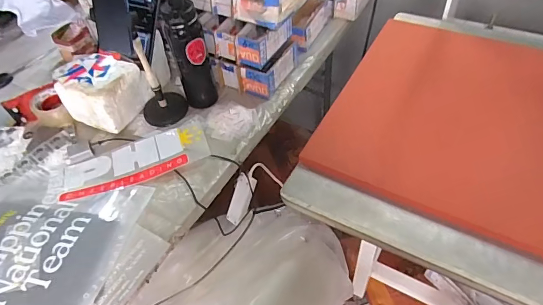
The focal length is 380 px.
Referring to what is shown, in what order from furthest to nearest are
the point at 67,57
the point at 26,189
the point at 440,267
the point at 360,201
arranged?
the point at 67,57 > the point at 26,189 > the point at 360,201 > the point at 440,267

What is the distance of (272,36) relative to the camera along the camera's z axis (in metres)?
0.89

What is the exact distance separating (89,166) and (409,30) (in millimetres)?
811

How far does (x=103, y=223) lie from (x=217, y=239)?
17.97 inches

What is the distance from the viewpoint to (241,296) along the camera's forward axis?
3.663 feet

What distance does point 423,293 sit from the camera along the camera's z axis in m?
1.18

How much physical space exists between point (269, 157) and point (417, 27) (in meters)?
1.08

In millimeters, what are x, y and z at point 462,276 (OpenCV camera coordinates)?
(261, 170, 515)

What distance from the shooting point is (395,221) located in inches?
22.96

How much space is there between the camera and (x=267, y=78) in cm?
92.0

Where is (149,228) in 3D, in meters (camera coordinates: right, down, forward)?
(-0.240, 0.149, 0.739)

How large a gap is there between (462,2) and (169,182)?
0.94 metres

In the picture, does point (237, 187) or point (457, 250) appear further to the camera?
point (237, 187)

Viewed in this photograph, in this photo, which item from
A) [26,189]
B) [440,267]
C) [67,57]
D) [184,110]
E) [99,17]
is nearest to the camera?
[440,267]

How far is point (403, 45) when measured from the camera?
83.1 cm

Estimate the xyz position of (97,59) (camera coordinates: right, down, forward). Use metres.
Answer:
(-0.432, -0.231, 0.933)

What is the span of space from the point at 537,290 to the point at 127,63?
90.0cm

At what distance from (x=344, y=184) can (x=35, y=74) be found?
1067mm

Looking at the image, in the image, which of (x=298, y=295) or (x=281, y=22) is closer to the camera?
(x=281, y=22)

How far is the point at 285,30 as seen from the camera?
0.94 meters

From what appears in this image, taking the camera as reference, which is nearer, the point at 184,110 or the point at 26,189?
the point at 26,189

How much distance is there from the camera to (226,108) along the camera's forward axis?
0.95 metres

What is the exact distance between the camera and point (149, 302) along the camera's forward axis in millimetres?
1020
